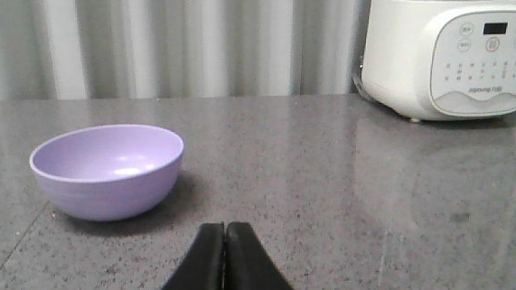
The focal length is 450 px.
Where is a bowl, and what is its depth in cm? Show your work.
Position in the image: (125, 184)
Opposite edges: (34, 173), (178, 173)
Apparent span = 178 - 34 = 144 px
Physical span ≈ 11.5 cm
Depth = focal length * physical span / apparent span = 450 * 11.5 / 144 = 35.9 cm
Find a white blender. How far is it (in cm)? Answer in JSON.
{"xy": [440, 53], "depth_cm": 56.3}
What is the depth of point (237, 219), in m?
0.40
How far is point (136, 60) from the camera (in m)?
0.78
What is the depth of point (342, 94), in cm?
79.4
